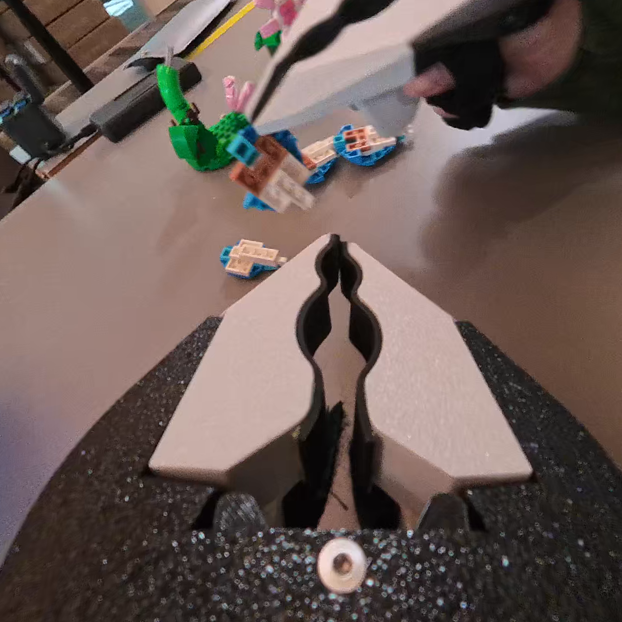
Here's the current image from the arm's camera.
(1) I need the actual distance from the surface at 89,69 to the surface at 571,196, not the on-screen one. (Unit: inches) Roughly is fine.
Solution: 167 in
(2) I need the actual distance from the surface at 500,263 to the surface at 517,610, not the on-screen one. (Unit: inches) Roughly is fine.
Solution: 7 in
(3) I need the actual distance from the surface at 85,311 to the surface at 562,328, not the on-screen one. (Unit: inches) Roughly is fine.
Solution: 12 in
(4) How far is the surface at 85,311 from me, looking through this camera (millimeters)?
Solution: 298 mm
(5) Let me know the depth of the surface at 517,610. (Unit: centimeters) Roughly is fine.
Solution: 5 cm
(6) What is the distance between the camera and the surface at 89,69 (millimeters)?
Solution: 3383 mm
